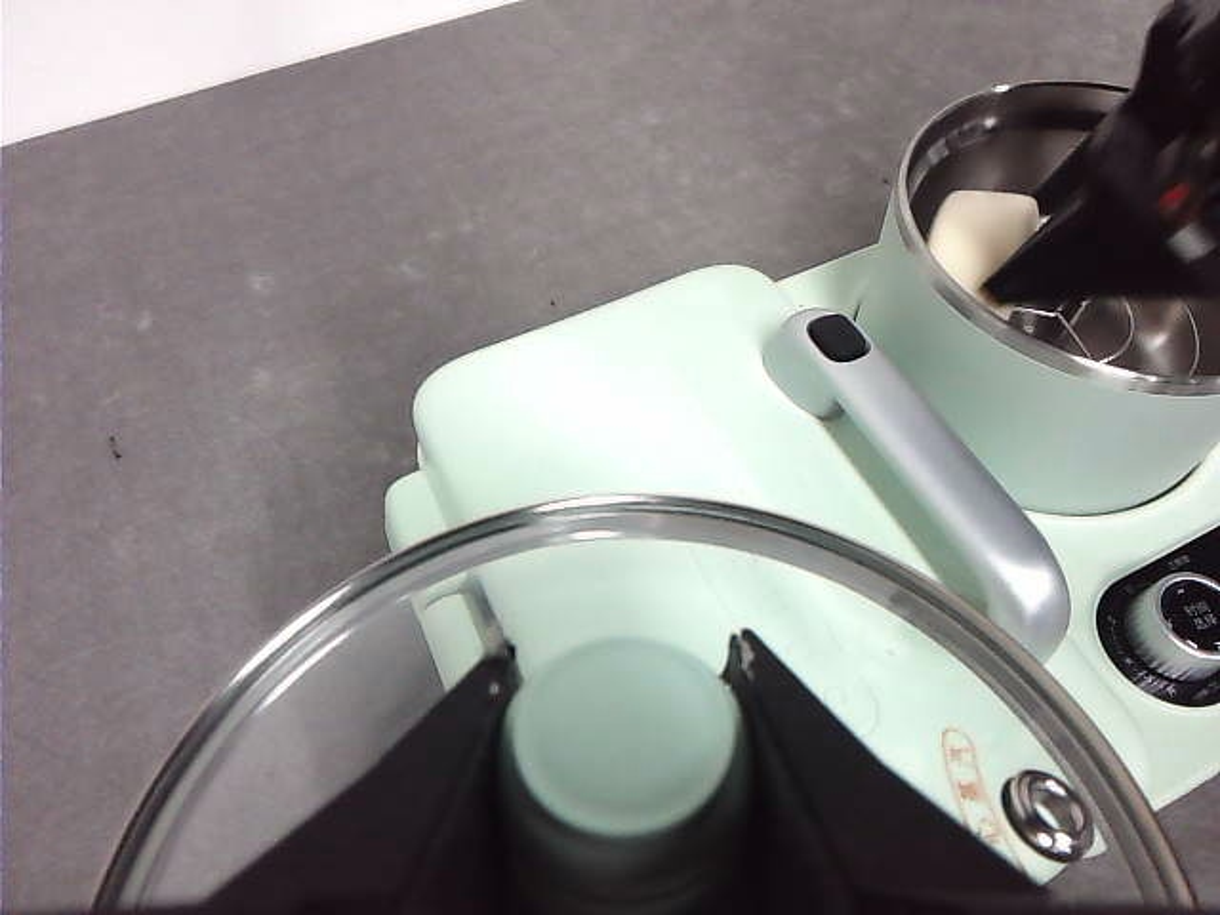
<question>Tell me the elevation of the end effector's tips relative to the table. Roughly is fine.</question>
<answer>9 inches</answer>
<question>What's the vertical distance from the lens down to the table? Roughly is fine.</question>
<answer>14 inches</answer>
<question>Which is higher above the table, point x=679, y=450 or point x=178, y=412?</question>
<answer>point x=679, y=450</answer>
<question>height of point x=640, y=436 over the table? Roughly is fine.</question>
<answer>4 inches</answer>
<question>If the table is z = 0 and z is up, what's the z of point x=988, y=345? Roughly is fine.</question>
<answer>5 inches</answer>
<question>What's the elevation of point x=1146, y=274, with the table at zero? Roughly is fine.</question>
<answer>6 inches</answer>
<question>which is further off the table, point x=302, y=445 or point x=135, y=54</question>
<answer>point x=135, y=54</answer>
